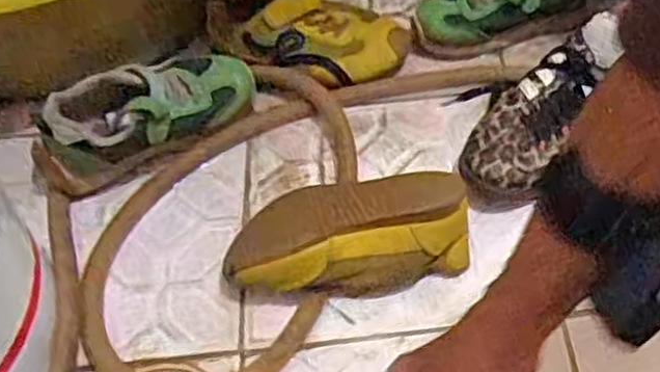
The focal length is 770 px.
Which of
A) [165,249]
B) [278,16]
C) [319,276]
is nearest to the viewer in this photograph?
[319,276]

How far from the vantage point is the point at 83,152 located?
2.221 feet

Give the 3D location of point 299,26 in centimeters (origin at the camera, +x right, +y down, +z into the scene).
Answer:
(-2.7, -14.9, 75.1)

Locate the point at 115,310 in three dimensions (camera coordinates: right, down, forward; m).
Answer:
(-0.167, 0.098, 0.632)

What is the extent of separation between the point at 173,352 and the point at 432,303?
0.204m

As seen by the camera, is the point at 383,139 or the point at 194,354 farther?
the point at 383,139

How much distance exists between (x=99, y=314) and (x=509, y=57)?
448 mm

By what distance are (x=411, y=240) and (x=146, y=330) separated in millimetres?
218

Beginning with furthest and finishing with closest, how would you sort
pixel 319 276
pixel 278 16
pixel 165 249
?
pixel 278 16 → pixel 165 249 → pixel 319 276

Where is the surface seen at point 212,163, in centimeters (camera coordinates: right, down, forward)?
(-10.3, -1.9, 71.4)

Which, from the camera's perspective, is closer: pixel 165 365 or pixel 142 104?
pixel 165 365

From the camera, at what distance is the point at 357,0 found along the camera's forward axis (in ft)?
2.778

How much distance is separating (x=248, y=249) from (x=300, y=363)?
97 millimetres

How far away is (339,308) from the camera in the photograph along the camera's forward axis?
2.008ft

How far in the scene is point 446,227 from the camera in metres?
0.596

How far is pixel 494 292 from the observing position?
0.393 metres

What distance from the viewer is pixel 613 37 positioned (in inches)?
26.21

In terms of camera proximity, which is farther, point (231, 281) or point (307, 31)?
point (307, 31)

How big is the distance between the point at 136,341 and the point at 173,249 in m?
0.086

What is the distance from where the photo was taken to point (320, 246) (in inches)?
23.43

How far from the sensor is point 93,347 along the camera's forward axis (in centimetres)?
61.4

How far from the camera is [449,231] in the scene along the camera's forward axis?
59.7 centimetres

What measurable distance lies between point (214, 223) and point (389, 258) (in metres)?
0.169
